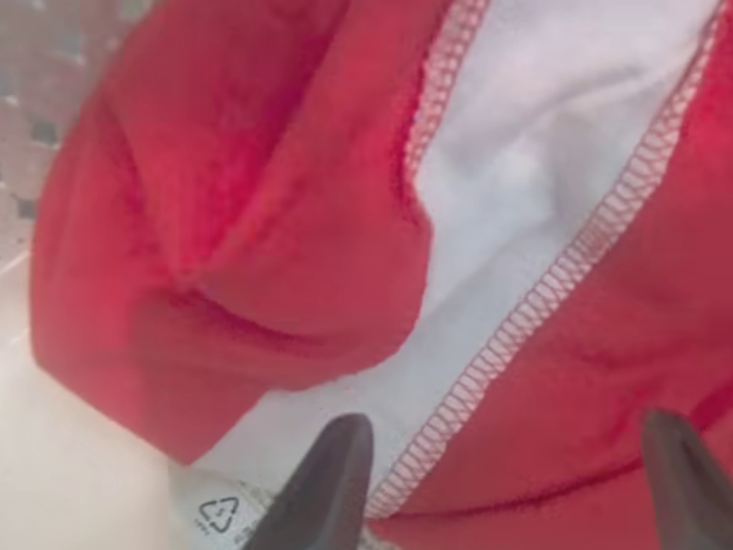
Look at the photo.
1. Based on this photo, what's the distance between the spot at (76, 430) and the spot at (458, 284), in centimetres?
Around 10.9cm.
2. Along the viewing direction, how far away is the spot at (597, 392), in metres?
Estimated at 0.126m.
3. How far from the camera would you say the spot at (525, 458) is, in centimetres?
The camera is 13.1cm from the spot at (525, 458).
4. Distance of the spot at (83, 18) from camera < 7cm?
no
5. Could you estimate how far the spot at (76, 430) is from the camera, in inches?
Its depth is about 7.1in.
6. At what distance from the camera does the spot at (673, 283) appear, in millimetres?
121mm.
